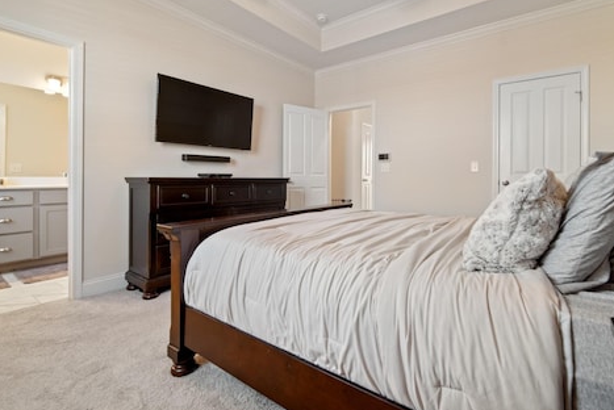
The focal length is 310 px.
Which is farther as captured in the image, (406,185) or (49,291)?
(406,185)

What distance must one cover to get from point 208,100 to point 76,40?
3.87ft

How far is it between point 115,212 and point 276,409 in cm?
234

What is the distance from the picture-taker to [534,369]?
28.4 inches

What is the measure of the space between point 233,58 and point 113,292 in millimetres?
2808

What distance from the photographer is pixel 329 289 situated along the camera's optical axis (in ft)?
3.56

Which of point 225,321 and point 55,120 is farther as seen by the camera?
point 55,120

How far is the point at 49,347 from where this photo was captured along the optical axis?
2.01 metres

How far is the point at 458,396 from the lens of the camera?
0.84m

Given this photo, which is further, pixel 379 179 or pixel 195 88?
pixel 379 179

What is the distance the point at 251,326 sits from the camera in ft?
4.38

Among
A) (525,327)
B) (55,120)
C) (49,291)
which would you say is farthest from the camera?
(55,120)

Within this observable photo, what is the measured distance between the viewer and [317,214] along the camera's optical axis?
2.22 metres

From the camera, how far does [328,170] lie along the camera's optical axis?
16.1ft

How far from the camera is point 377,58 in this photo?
414cm

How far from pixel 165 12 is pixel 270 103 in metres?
1.58

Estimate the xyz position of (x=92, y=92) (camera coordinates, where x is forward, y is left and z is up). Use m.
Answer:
(2.74, 1.81, 0.97)

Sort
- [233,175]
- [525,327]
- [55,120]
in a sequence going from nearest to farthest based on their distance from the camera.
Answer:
[525,327]
[233,175]
[55,120]

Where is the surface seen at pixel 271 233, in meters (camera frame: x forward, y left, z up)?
(1.56, 0.16, -0.13)

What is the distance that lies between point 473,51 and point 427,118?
2.94ft

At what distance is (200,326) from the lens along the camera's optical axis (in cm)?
158

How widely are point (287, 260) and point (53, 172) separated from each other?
5.01 metres

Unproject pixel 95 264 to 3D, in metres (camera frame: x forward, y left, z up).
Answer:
(2.86, 1.79, -0.50)
